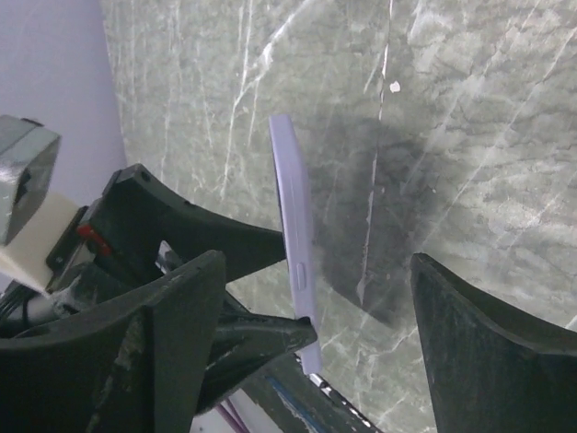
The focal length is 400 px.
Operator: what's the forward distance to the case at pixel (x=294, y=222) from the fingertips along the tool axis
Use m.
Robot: 0.028 m
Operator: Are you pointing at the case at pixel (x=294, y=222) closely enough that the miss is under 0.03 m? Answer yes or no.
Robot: yes
